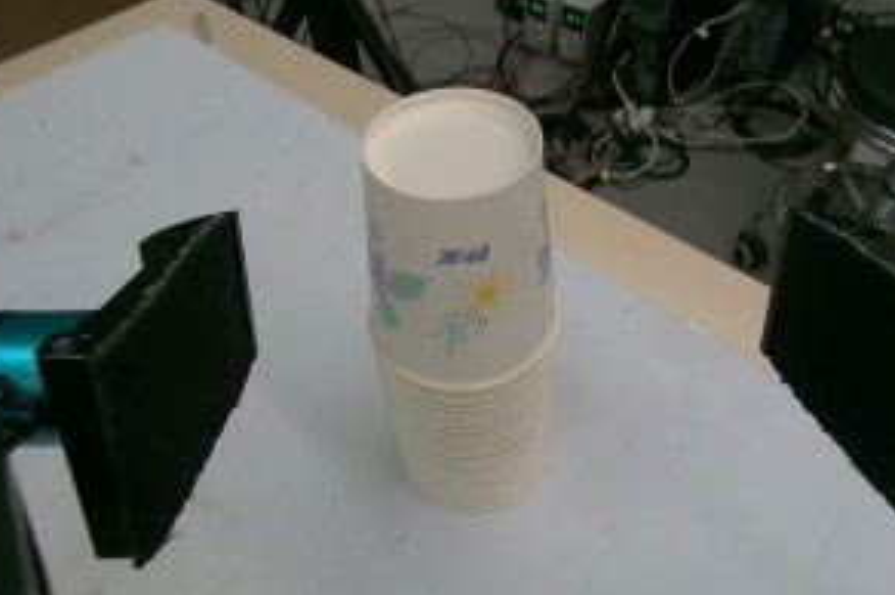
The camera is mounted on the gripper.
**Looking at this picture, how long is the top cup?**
Somewhere around 0.10 m.

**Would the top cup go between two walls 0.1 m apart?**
yes

